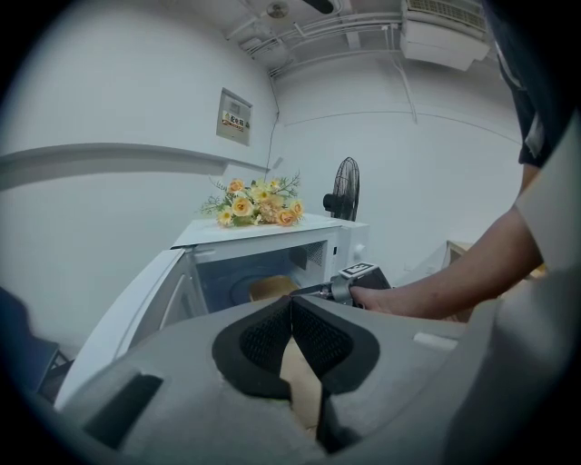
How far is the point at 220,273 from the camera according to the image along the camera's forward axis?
1.400 ft

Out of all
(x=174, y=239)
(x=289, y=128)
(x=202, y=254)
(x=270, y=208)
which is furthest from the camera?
(x=289, y=128)

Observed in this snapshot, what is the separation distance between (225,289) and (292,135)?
1.931 metres

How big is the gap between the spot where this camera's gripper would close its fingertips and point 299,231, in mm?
171

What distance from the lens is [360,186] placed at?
1.405 m

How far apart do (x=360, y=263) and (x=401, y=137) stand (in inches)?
67.48

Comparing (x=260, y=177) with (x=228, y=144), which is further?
(x=260, y=177)

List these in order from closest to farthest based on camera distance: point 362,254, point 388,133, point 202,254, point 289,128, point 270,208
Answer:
1. point 202,254
2. point 270,208
3. point 362,254
4. point 388,133
5. point 289,128

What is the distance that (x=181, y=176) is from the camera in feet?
3.080

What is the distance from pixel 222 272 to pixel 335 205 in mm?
1038

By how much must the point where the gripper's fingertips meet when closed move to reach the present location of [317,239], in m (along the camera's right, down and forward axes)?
(0.053, -0.032, 0.198)

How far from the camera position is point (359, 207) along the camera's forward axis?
4.780ft

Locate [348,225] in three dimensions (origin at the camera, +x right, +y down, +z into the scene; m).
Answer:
(0.152, -0.011, 0.346)

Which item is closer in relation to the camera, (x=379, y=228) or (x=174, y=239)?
(x=174, y=239)

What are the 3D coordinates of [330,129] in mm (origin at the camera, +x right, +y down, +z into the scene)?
(489, -1213, 1409)

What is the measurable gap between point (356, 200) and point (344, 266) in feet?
3.323

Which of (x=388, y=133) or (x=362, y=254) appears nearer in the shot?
(x=362, y=254)

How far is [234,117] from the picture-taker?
1161mm

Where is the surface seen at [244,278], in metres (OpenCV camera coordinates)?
(-0.161, 0.172, 0.457)

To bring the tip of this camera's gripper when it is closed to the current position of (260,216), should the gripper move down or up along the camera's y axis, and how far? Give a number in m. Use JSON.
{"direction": "up", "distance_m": 0.082}

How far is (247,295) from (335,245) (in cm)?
29.4

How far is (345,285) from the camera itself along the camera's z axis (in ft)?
0.669

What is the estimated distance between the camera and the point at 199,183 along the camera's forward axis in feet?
3.603

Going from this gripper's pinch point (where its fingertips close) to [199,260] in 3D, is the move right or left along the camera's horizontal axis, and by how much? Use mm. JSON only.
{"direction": "left", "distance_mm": 147}

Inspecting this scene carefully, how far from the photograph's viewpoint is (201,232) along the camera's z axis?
0.240 meters

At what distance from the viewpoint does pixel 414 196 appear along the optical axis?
116.2 cm

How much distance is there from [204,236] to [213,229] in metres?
0.050
